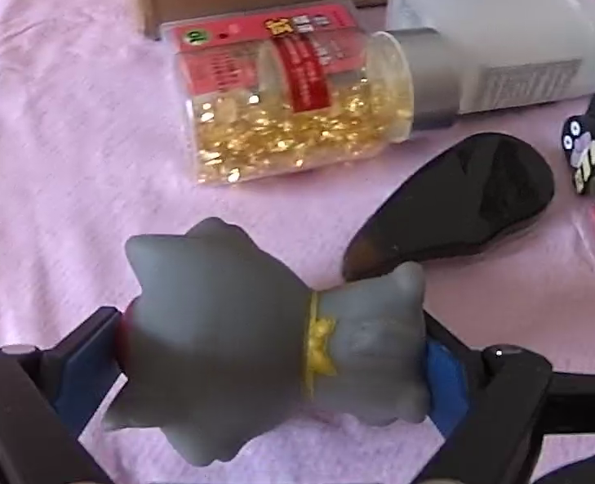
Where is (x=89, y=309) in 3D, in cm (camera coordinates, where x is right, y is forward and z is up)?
(-6.2, 17.6, -2.1)

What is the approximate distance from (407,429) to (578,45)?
15.9 cm

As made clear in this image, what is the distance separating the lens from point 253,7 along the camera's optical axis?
250mm

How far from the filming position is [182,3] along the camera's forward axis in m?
0.24

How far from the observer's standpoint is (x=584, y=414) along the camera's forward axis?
0.09 meters

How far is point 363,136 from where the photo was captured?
195 mm

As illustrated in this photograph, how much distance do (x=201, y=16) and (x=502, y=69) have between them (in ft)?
0.42

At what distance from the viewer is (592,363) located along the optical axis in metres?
0.17

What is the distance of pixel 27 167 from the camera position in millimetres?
207

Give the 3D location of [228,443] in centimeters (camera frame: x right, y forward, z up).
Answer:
(-1.4, 12.6, -4.4)

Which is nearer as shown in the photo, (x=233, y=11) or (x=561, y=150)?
(x=561, y=150)

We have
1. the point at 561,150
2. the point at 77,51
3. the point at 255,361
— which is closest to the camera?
the point at 255,361

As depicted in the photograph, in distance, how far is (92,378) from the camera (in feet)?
0.38

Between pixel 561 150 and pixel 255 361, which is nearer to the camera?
pixel 255 361

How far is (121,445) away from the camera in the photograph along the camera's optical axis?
152mm

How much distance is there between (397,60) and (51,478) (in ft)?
0.54

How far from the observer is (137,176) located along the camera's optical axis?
20.7 centimetres

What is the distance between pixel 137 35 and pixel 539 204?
18.2 cm

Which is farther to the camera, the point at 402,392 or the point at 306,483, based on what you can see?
the point at 306,483

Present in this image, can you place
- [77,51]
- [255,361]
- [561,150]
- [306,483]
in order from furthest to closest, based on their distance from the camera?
[77,51]
[561,150]
[306,483]
[255,361]

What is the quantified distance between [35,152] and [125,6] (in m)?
0.10

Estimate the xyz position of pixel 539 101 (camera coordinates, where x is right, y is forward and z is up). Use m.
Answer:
(0.100, 0.231, 0.055)
